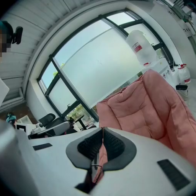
please estimate depth for point (99, 122)
(A) 535 mm (B) 182 mm (C) 312 mm

A

please estimate depth for point (98, 70)
(A) 2570 mm (B) 1186 mm

B

please estimate depth for point (84, 45)
(A) 740 mm (B) 351 mm (C) 510 mm (D) 1075 mm

D

please estimate depth for point (119, 73)
(A) 351 mm (B) 1126 mm (C) 629 mm

B

